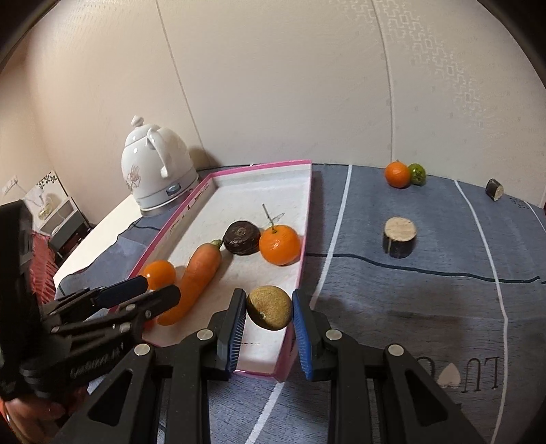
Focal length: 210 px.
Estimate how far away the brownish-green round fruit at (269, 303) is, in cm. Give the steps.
True size ≈ 2.5 cm
Opposite edges: (269, 285), (269, 330)
Size in pixels = 330 - 285 = 45 px
Distance from the camera = focal length * true size / size in pixels = 210 * 2.5 / 45 = 11.7 cm
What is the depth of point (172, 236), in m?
0.271
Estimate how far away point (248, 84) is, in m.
0.291
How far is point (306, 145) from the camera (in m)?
0.339
